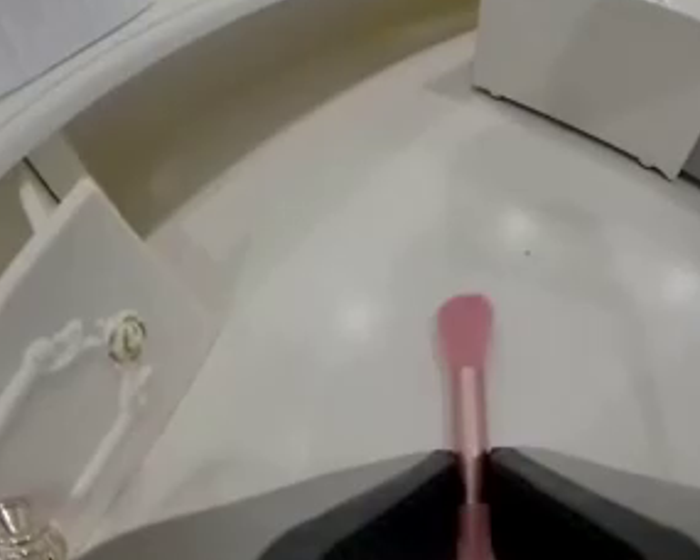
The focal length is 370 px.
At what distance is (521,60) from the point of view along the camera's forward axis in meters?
0.18

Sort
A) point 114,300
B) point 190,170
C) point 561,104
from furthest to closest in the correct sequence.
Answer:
point 190,170, point 561,104, point 114,300

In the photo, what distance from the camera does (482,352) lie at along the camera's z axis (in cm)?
12.5

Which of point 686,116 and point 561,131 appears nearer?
point 686,116

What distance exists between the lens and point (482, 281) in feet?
0.46

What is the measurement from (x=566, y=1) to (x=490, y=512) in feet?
0.73

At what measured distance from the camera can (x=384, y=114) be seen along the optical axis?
214 mm

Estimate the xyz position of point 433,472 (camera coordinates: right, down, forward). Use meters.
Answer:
(0.021, 0.053, 0.094)

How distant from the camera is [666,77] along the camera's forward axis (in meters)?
0.12

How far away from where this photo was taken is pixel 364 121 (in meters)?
0.21

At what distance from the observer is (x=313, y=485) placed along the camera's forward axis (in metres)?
0.12

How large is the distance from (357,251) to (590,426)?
0.11m

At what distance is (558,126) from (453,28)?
163 mm

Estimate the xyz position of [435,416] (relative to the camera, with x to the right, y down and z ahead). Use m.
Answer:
(0.027, 0.046, 0.118)

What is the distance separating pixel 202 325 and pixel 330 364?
0.163ft

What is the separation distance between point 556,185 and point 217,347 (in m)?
0.17

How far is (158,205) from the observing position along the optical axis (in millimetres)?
197

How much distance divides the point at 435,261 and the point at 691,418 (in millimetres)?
118

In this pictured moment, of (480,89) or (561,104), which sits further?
(480,89)

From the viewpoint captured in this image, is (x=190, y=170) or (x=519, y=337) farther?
(x=190, y=170)

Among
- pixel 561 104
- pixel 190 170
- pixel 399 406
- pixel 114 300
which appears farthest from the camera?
pixel 190 170

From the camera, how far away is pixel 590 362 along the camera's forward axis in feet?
0.37

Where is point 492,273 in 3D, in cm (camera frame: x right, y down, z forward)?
(5.7, -0.2, 14.2)
